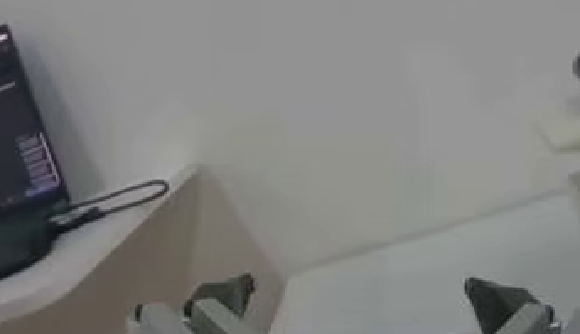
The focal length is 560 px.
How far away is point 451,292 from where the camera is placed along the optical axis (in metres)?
0.584

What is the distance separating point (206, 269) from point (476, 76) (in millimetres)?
460

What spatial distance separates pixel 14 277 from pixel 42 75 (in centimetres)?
34.3

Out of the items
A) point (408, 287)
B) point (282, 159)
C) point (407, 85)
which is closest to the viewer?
point (408, 287)

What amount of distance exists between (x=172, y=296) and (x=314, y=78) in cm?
38.9

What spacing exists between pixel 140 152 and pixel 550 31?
0.555 metres

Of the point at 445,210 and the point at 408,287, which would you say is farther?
the point at 445,210

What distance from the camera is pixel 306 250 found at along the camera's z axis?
2.553 feet

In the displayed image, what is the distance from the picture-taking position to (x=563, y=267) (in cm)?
54.0

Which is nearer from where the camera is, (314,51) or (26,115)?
(314,51)

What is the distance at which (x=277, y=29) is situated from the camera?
698 mm

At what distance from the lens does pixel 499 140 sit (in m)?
0.679

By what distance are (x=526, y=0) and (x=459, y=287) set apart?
34.3 centimetres

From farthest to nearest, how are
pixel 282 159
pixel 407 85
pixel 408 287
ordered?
pixel 282 159
pixel 407 85
pixel 408 287

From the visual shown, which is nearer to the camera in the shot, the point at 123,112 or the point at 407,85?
the point at 407,85

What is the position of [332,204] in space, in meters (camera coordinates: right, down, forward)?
(0.060, 0.051, 0.751)

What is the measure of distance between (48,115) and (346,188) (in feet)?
1.389

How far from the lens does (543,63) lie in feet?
2.109

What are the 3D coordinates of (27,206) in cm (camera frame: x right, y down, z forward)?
(-35.2, 5.3, 78.4)

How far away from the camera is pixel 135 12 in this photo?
2.394 feet

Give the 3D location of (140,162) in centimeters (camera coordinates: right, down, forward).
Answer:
(-20.4, -0.6, 78.9)

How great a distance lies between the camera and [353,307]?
639 millimetres

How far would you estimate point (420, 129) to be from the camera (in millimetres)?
696
